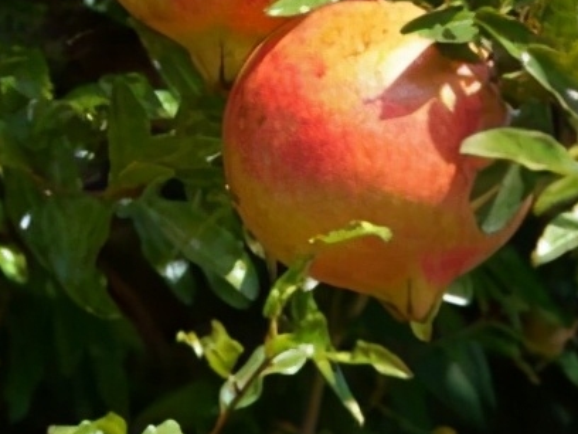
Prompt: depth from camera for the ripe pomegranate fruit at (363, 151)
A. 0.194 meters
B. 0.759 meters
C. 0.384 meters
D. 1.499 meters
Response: B

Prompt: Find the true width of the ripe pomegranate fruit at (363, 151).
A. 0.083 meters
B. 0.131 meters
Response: A

